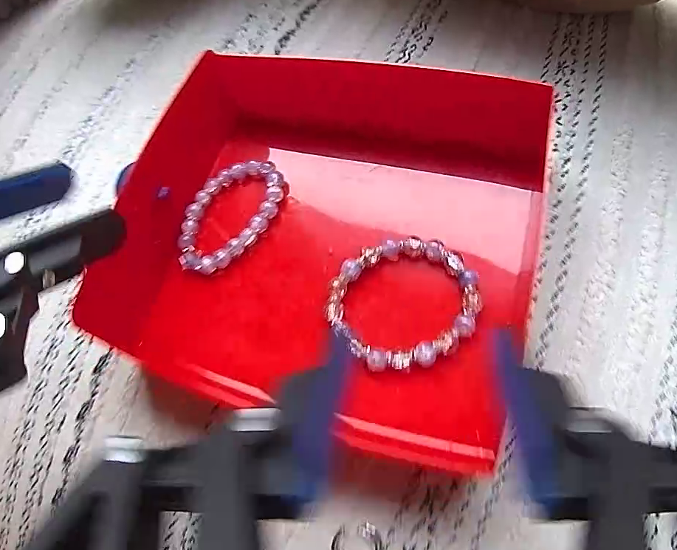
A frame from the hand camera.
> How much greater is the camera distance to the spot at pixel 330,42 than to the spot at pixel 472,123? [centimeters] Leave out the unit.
7.8
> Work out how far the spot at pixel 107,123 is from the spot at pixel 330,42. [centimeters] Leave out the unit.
19.8
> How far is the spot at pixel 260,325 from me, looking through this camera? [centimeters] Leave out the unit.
23.4
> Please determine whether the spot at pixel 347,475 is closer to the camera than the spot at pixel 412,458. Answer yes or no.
No
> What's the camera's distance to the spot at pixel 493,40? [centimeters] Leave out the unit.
26.7
